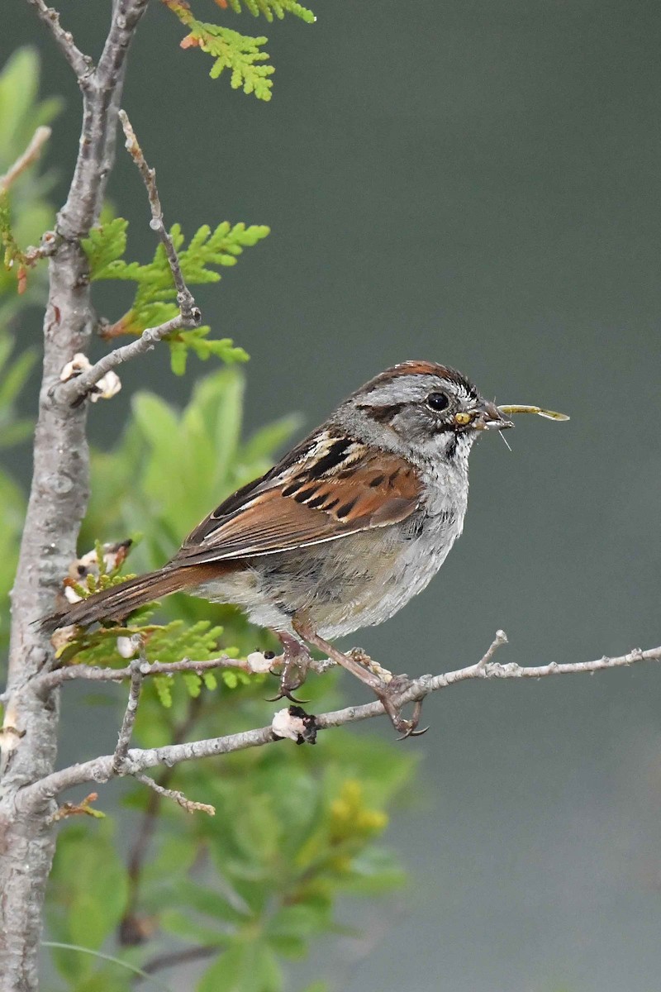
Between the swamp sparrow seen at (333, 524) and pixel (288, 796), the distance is 108 mm.
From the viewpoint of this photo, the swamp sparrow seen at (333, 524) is 482 mm away.
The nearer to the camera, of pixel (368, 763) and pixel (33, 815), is pixel (33, 815).
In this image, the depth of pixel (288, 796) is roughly 554 mm.
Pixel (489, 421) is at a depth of 494 mm.
